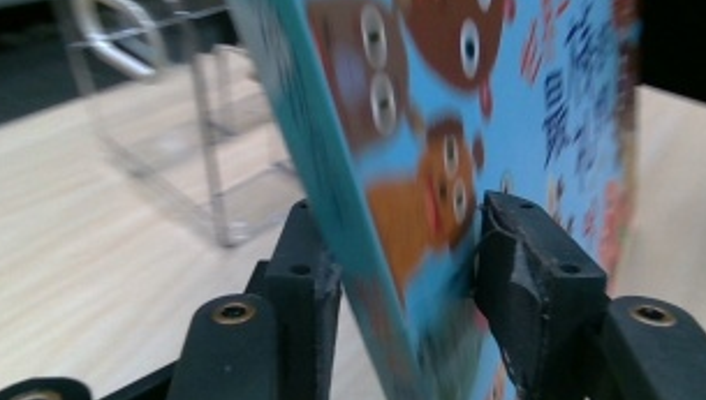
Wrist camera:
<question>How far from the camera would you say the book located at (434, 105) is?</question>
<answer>About 3.5 in from the camera.</answer>
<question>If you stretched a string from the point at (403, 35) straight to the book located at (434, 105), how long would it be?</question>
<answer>The distance is about 0.6 in.</answer>
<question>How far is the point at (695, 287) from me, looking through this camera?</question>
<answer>Its depth is about 11.6 in.</answer>
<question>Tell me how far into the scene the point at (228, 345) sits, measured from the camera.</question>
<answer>About 2.6 in from the camera.</answer>
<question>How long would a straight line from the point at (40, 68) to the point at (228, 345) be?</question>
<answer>Somewhere around 88.2 in.</answer>
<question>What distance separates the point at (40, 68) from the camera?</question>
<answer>The depth is 75.4 in.</answer>
